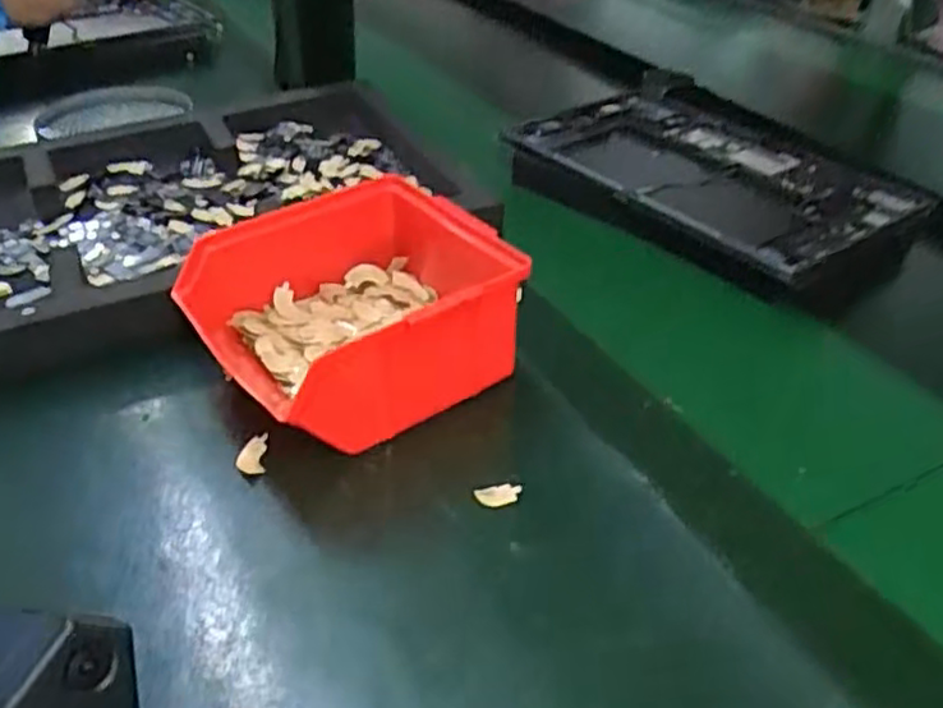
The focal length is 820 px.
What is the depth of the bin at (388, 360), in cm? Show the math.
Edge pixels: (225, 372), (498, 233)
Physical size ≈ 14.8 cm
Size in pixels = √((498 - 225)² + (372 - 233)²) = 306 px
Depth = focal length · physical size / size in pixels = 820 · 14.8 / 306 = 39.7 cm
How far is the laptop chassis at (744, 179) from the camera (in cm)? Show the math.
Edge pixels: (506, 134), (932, 205)
Physical size ≈ 30.0 cm
Size in pixels = √((932 - 506)² + (205 - 134)²) = 432 px
Depth = focal length · physical size / size in pixels = 820 · 30.0 / 432 = 56.9 cm
